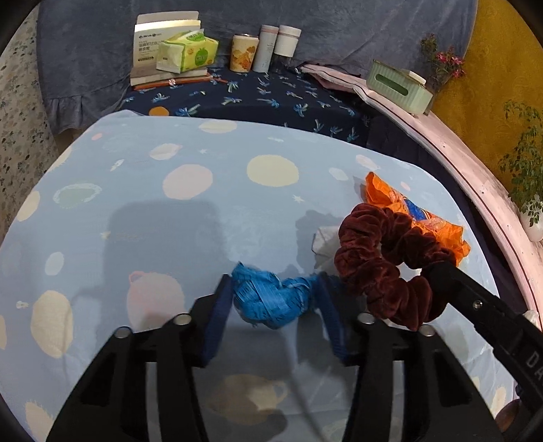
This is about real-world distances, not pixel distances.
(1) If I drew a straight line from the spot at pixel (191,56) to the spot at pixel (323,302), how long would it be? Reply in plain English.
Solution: The direct distance between the spot at pixel (191,56) and the spot at pixel (323,302) works out to 22.4 inches.
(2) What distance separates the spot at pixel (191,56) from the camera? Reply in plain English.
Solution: From where the picture was taken, the spot at pixel (191,56) is about 15.1 inches away.
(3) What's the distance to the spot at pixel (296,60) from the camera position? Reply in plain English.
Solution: The spot at pixel (296,60) sits 26.5 inches from the camera.
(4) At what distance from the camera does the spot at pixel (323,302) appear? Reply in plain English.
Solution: The spot at pixel (323,302) sits 3.9 inches from the camera.
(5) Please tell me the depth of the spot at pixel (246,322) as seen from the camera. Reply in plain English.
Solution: The camera's distance to the spot at pixel (246,322) comes out to 4.6 inches.
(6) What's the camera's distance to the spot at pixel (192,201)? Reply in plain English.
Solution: The camera depth at the spot at pixel (192,201) is 6.6 inches.
